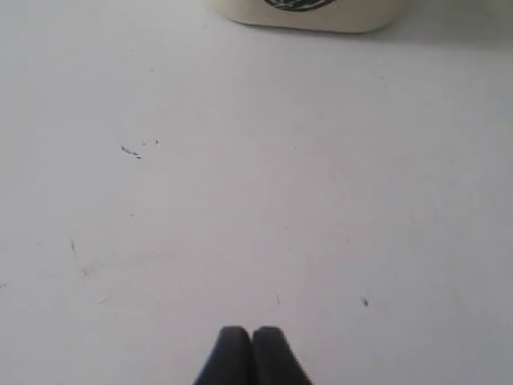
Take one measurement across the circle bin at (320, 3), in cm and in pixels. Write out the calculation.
True size ≈ 14.2 cm
Endpoints: (207, 3), (404, 3)
Apparent size = 404 - 207 = 197 px
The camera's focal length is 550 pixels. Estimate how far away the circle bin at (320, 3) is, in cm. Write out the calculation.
Depth = focal length · true size / apparent size = 550 · 14.2 / 197 = 39.6 cm
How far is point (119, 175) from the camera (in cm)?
29.1
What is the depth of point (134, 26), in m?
0.389
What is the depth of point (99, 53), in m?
0.364
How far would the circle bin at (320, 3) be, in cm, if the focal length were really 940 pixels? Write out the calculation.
Depth = focal length · true size / apparent size = 940 · 14.2 / 197 = 67.8 cm
